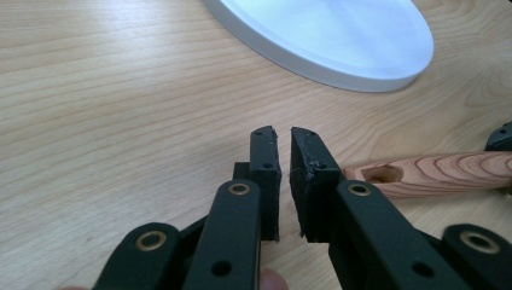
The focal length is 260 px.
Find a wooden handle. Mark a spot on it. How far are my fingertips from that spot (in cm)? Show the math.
Where the fingertips would meet: pixel (278, 162), depth ~ 11.4 cm
Wooden handle: pixel (443, 174), depth ~ 12.8 cm
Forward = object depth - fingertip depth = 12.8 - 11.4 = 1.4 cm
Right of the fingertips ~ 8.3 cm
Down from the fingertips ~ 0.7 cm
Total distance = sqrt(forward**2 + right**2 + down**2) = sqrt(1.4**2 + 8.3**2 + 0.7**2) = 8.4 cm
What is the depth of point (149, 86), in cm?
12.6
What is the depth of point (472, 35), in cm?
28.8
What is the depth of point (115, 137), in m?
0.108
